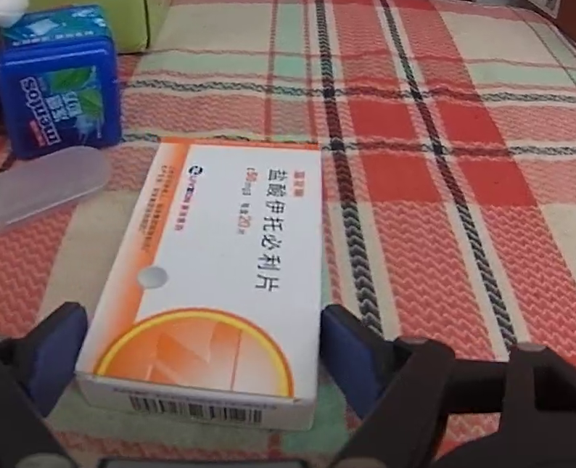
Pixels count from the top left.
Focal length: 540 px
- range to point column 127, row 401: 0.127 m.
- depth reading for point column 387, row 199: 0.227 m.
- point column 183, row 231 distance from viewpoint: 0.159 m.
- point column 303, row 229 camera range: 0.162 m.
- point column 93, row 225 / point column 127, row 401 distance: 0.094 m.
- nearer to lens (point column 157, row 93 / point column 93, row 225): Point column 93, row 225.
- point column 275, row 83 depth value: 0.293 m.
